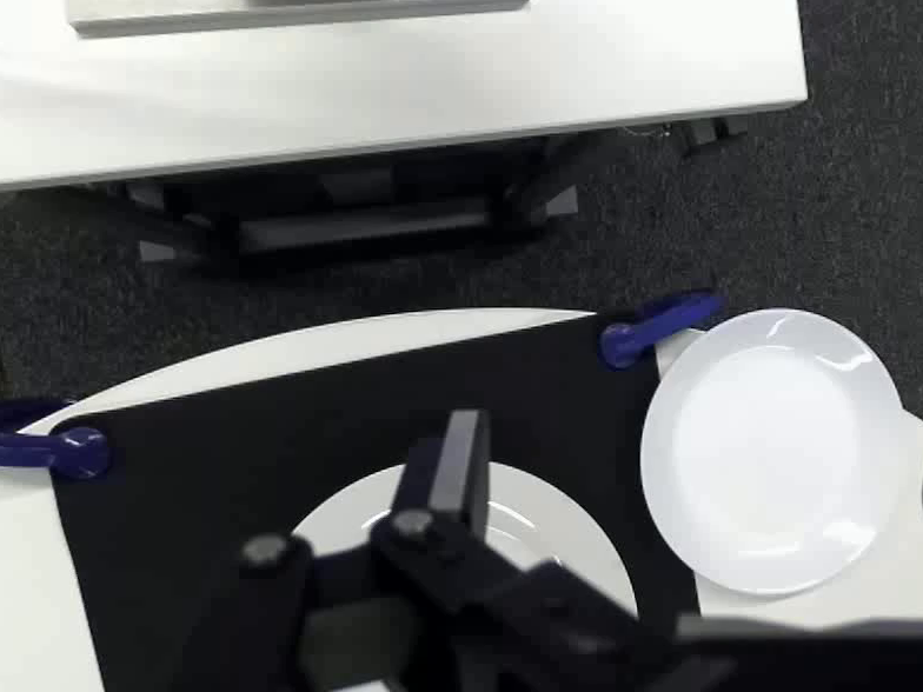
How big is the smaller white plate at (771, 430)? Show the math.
Actual size: about 18.9 cm
Opposite edges: (763, 593), (779, 310)
Apparent size = sqrt((779 - 763)^2 + (593 - 310)^2) = 283 px
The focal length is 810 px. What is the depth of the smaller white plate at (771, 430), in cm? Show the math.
Depth = focal length * actual size / apparent size = 810 * 18.9 / 283 = 54.1 cm
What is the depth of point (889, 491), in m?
0.552
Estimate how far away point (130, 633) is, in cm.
48.2
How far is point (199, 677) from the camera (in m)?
0.085
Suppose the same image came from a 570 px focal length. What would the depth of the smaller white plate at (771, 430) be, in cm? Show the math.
Depth = focal length * actual size / apparent size = 570 * 18.9 / 283 = 38.1 cm
